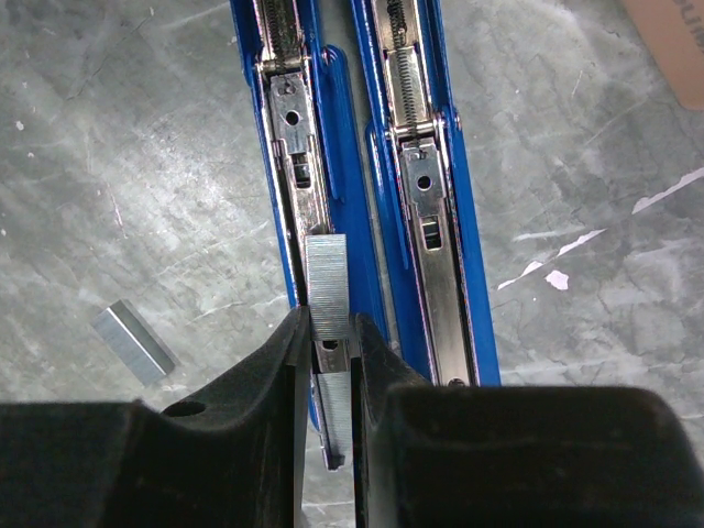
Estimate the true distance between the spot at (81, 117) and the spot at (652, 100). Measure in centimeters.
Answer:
Approximately 19.8 cm.
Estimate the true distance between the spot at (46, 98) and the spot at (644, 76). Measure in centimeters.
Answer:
Approximately 20.7 cm.
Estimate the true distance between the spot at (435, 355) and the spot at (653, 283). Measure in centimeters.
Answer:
Approximately 8.6 cm.
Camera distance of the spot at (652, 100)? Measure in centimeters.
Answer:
Approximately 15.4 cm.
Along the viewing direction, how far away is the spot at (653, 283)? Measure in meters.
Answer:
Approximately 0.171 m.
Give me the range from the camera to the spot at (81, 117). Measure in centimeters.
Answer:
Approximately 17.4 cm.
